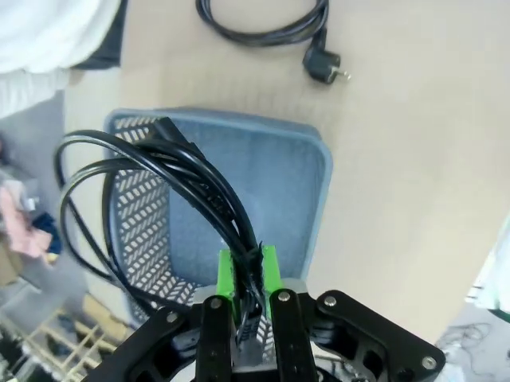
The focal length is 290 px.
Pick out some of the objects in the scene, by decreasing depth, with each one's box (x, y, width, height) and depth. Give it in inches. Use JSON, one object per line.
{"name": "pink cloth", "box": [0, 187, 52, 71], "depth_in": 72.7}
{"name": "blue plastic basket", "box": [105, 108, 227, 250], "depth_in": 14.2}

